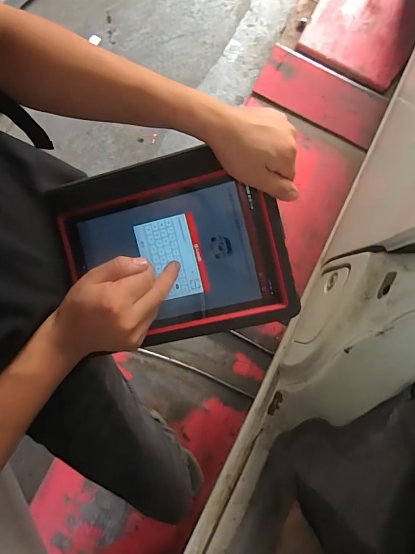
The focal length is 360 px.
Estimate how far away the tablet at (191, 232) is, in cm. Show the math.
Edges: (72, 280), (281, 220)
Real size ≈ 25.1 cm
Size in the image = sqrt((281 - 72)^2 + (280 - 220)^2) = 217 px
Distance = focal length * real size / size in the image = 360 * 25.1 / 217 = 41.6 cm
